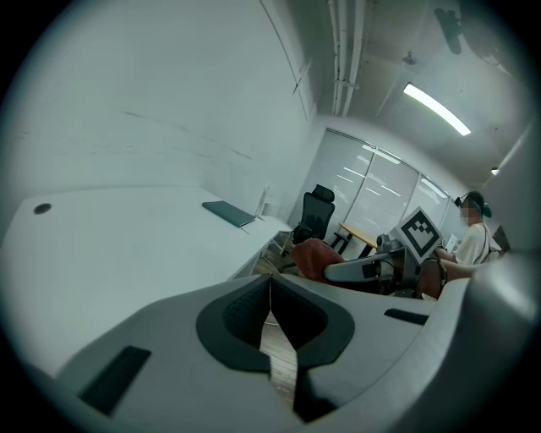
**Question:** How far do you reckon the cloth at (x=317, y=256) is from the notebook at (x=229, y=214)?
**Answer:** I get 0.45 metres.

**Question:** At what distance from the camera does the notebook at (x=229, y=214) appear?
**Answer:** Its depth is about 0.56 metres.

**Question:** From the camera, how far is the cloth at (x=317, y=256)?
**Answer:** It's 0.20 metres away.

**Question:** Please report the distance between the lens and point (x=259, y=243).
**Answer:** It's about 0.46 metres away.

